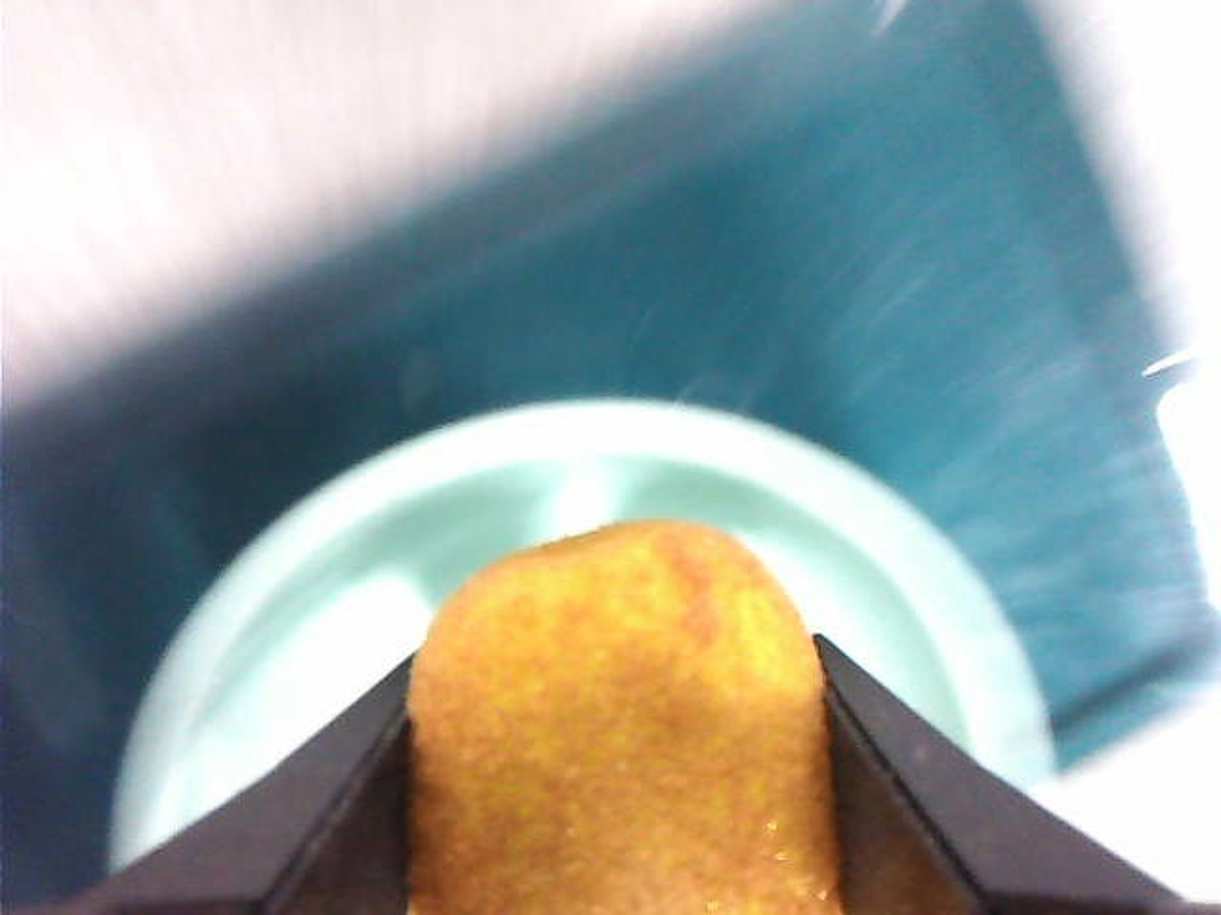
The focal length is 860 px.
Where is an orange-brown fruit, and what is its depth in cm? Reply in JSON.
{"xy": [617, 713], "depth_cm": 8.6}
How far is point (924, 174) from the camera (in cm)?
16.6
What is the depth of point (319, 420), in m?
0.162
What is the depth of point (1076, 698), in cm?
17.9
